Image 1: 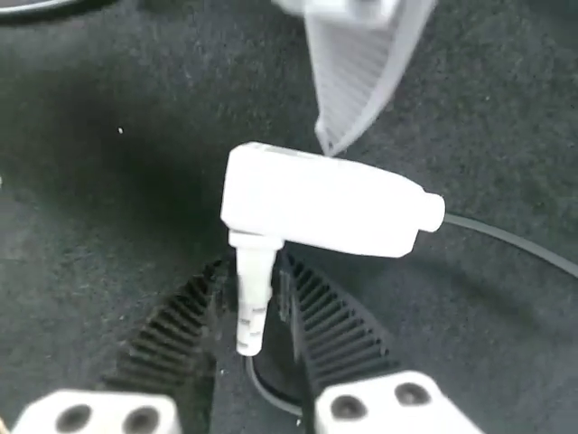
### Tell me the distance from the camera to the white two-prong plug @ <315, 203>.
107 millimetres.

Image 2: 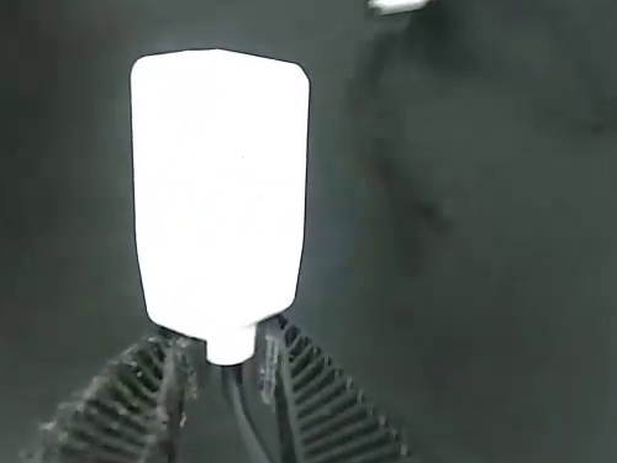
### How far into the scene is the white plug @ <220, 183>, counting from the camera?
106 millimetres.

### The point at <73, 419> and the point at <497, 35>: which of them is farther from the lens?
The point at <497, 35>.

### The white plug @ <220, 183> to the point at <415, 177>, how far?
197 millimetres.

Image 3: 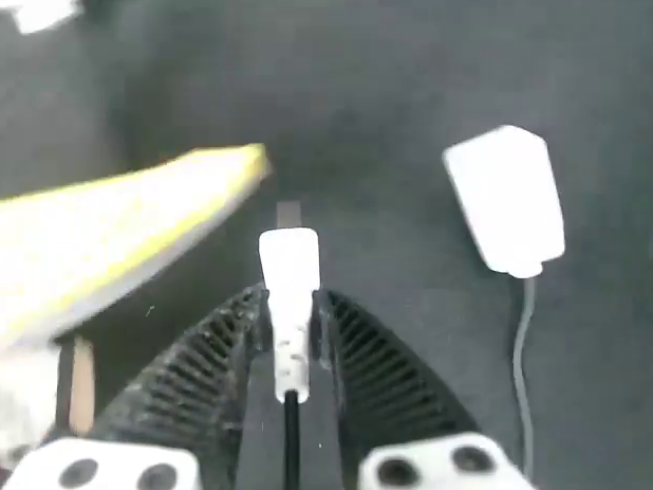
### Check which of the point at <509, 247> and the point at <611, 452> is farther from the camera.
The point at <611, 452>.

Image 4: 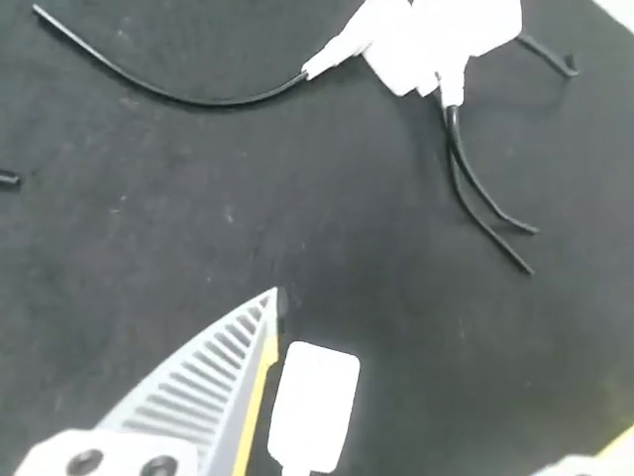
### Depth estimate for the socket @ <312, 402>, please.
195 millimetres.

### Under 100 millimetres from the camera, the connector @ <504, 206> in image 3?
Nope.

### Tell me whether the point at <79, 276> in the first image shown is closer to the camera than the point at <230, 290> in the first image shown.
Nope.

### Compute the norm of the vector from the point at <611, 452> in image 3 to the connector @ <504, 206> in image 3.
167 millimetres.

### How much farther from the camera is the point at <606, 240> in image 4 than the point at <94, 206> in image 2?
65 millimetres.

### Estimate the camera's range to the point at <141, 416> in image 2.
94 millimetres.

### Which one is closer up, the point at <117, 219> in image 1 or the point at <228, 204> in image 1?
The point at <228, 204> in image 1.

